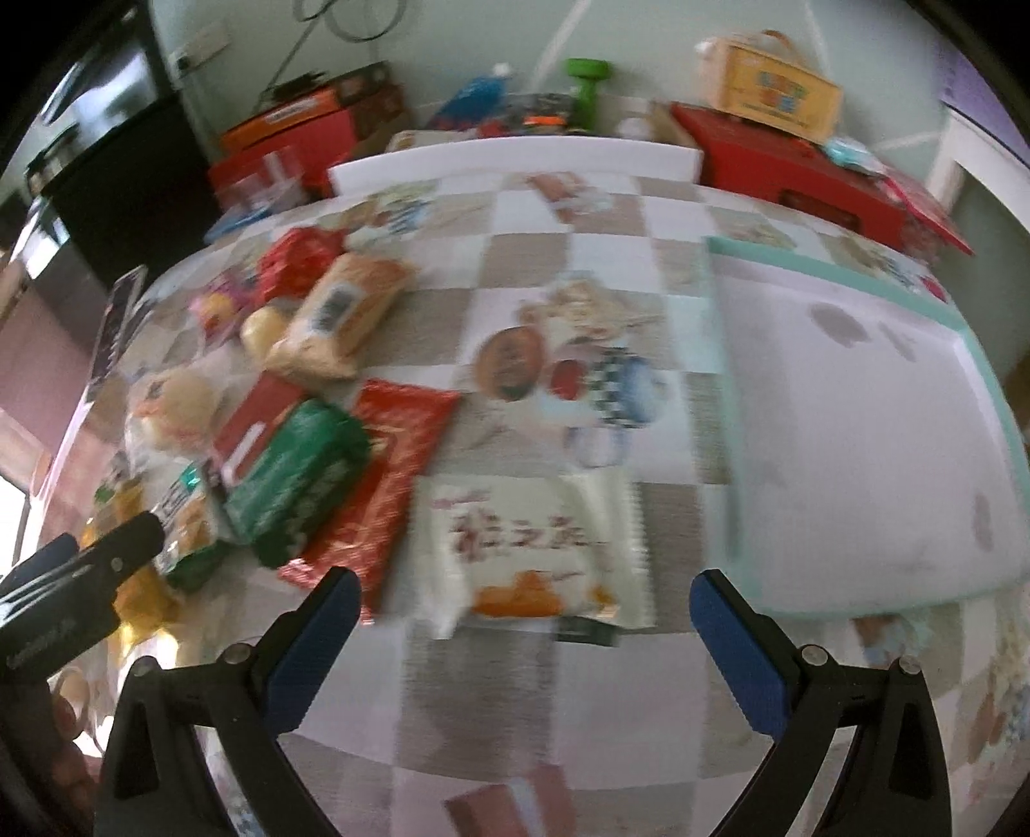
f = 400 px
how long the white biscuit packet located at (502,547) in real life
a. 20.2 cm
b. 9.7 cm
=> b
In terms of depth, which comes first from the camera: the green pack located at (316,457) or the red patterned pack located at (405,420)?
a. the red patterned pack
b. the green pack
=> b
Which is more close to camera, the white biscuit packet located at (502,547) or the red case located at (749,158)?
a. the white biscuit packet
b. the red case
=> a
